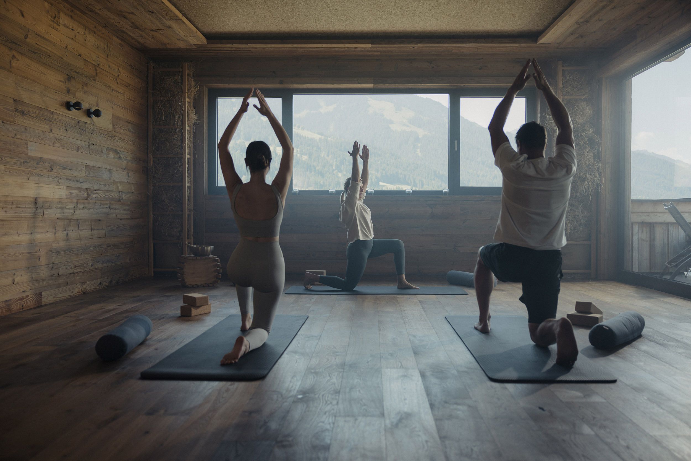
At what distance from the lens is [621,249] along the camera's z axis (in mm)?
5516

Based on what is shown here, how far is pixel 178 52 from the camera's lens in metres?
5.62

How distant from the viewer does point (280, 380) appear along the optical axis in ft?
6.77

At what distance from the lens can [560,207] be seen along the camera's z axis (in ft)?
8.11

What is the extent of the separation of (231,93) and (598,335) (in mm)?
5190

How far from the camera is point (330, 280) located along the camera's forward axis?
4.59 metres

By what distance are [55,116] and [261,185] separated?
8.96 ft

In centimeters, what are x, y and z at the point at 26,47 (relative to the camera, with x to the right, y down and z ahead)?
(-266, -152, 366)

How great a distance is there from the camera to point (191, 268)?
16.2ft

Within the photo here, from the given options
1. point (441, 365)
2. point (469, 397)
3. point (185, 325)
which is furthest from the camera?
point (185, 325)

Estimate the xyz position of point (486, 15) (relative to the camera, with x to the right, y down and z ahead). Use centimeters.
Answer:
(151, -231, 473)

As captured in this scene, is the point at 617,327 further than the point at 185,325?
No

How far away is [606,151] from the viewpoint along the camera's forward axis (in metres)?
5.60

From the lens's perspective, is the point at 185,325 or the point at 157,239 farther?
the point at 157,239

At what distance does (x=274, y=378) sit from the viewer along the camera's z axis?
2.08 meters

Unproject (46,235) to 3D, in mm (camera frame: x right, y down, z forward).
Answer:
(-2670, 44, 3914)

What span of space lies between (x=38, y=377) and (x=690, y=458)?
262cm

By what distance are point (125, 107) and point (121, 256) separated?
1.77 m

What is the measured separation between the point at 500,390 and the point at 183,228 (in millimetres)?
4697

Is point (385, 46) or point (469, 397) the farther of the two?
point (385, 46)

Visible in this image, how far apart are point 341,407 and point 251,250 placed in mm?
1096

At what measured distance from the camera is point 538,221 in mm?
2459

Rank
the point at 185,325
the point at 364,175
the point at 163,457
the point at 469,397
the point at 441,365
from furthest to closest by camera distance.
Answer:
the point at 364,175, the point at 185,325, the point at 441,365, the point at 469,397, the point at 163,457
